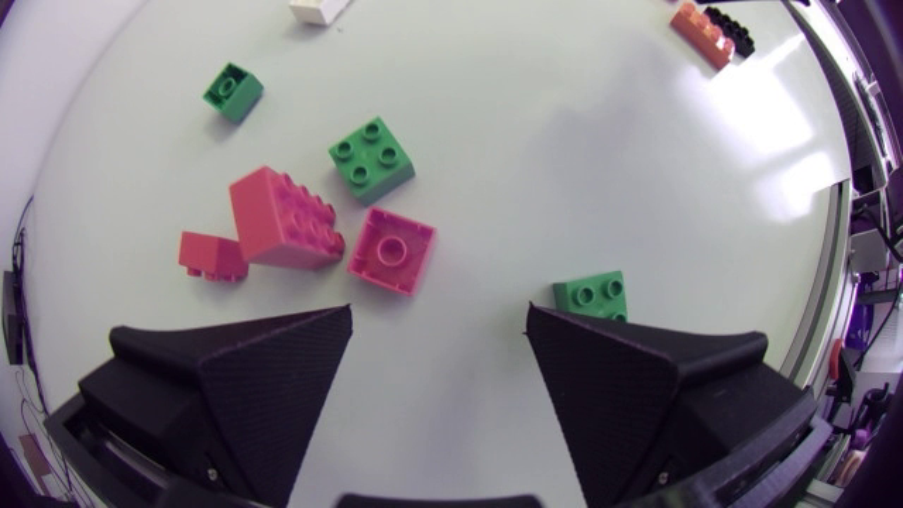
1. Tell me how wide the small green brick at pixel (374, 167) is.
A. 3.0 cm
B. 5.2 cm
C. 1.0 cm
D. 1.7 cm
A
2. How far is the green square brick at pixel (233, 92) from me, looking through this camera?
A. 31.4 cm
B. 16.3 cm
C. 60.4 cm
B
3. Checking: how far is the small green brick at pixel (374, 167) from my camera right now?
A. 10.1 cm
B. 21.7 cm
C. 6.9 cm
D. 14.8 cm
D
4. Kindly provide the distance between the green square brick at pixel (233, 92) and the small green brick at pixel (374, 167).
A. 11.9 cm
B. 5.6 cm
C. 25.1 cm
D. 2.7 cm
A
